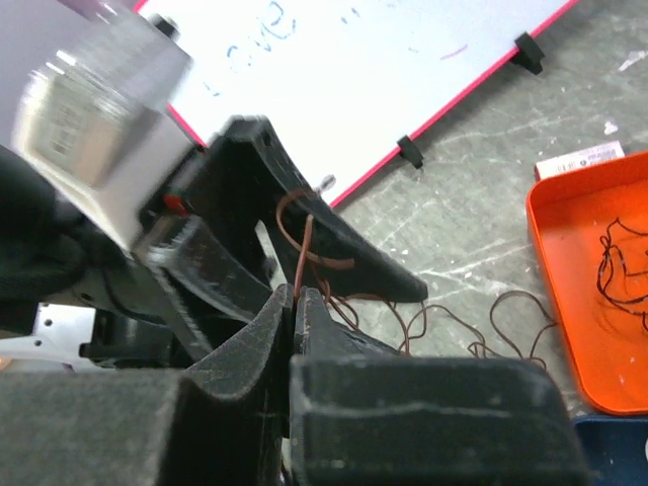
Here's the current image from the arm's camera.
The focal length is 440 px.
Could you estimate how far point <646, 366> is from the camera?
It's about 336 millimetres away.
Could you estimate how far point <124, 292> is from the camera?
It's about 200 millimetres away.
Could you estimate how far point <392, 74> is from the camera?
It's about 454 millimetres away.
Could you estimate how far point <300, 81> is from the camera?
It's about 464 millimetres away.
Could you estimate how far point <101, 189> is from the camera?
It's about 144 millimetres away.
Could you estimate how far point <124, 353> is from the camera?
It's about 381 millimetres away.
